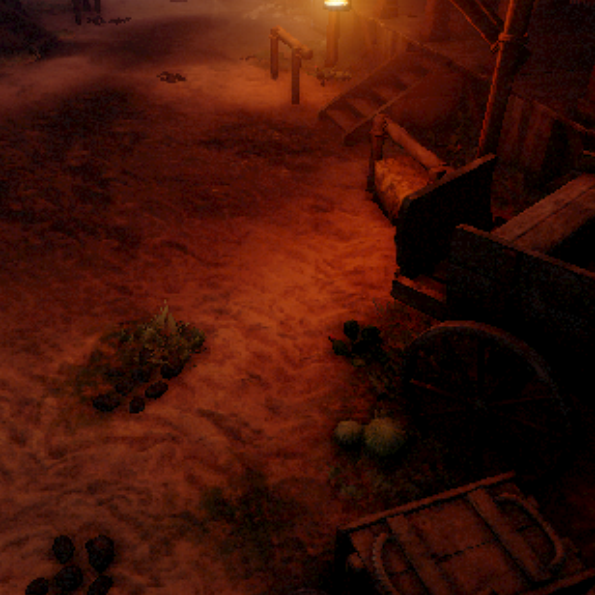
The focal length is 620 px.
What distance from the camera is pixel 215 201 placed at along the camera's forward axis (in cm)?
754

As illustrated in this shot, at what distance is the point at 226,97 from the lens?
36.0 ft

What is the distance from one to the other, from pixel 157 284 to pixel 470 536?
3856 millimetres

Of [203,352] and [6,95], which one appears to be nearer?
[203,352]

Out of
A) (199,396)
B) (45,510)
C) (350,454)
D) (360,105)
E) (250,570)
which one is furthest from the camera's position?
(360,105)

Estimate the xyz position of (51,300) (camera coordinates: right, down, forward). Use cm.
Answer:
(-237, 3, 573)

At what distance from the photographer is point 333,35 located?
11953mm

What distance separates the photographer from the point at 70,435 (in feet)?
14.2

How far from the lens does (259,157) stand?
8.71m

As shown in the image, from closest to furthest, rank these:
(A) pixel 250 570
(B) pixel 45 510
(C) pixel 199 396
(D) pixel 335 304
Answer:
1. (A) pixel 250 570
2. (B) pixel 45 510
3. (C) pixel 199 396
4. (D) pixel 335 304

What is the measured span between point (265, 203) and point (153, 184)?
1547 millimetres

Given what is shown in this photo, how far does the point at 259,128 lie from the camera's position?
9.71m

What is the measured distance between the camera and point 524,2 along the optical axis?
4.61 metres

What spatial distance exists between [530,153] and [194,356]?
204 inches

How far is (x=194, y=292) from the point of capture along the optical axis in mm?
5904

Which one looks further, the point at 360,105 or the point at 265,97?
the point at 265,97

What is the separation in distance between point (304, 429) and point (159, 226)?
348 cm

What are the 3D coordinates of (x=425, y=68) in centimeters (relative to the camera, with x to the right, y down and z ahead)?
(190, -346, 967)

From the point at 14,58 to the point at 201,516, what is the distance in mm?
12466

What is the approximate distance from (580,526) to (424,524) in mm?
1316

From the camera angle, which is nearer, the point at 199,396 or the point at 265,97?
the point at 199,396

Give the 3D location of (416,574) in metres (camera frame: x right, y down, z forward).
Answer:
(0.55, 1.32, 2.96)

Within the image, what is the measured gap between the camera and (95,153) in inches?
345
